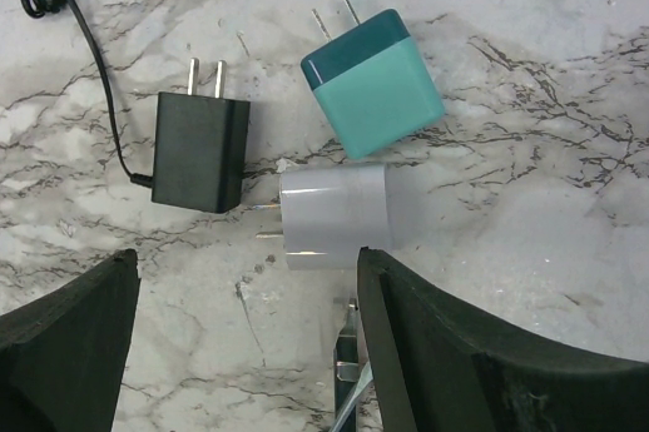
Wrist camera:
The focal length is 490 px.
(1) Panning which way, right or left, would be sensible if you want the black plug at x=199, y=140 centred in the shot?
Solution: left
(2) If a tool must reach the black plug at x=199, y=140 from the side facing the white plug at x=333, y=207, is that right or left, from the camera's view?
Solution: right
